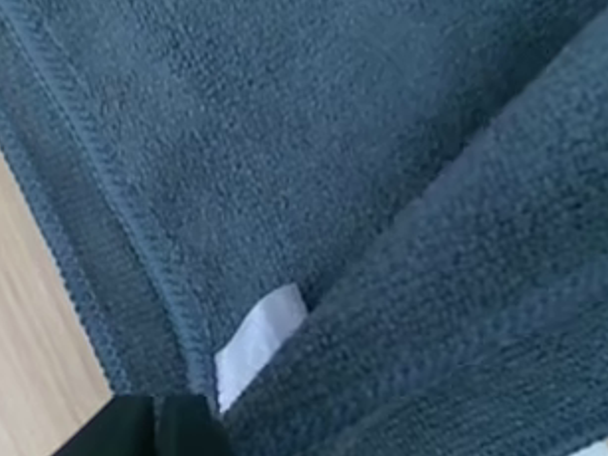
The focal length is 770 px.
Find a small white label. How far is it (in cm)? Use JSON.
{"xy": [254, 338], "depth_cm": 16.4}
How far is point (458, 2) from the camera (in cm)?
15.9
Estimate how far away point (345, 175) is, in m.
0.16
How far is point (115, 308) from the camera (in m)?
0.17
